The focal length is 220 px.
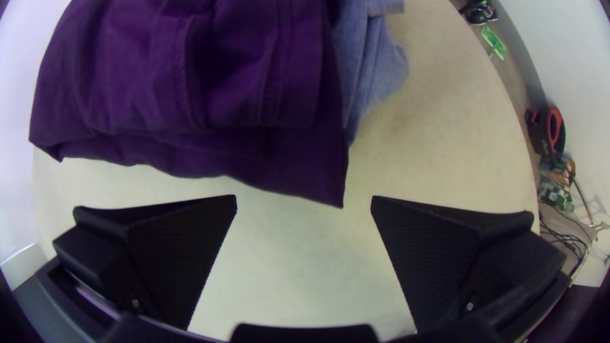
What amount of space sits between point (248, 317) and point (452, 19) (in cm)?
35.1

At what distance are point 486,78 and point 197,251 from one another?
0.757ft

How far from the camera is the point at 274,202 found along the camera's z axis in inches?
6.13

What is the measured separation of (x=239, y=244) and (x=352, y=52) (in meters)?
0.163

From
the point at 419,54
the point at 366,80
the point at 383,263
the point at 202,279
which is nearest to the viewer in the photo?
the point at 202,279

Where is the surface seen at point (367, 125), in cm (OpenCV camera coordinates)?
(4.2, -1.4, 14.5)

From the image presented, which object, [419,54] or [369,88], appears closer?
[369,88]

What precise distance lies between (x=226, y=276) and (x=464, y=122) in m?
0.249

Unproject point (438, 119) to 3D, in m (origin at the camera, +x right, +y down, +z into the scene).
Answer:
(0.100, -0.020, 0.142)

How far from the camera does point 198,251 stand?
69 mm

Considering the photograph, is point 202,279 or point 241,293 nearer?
point 202,279

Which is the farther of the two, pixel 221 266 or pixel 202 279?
pixel 221 266

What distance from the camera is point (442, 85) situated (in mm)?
138

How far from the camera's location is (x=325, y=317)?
0.175 metres

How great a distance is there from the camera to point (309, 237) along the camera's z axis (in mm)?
159

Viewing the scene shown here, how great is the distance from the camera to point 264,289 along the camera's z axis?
0.171m

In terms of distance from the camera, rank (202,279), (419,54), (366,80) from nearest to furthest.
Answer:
(202,279) < (366,80) < (419,54)

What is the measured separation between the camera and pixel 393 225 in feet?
0.269

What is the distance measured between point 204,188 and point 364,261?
0.145 meters

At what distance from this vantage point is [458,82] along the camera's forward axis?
0.136 m

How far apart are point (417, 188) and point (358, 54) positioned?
0.111 m

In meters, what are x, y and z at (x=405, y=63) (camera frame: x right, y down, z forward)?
(0.059, -0.049, 0.113)

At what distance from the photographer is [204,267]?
0.072 m
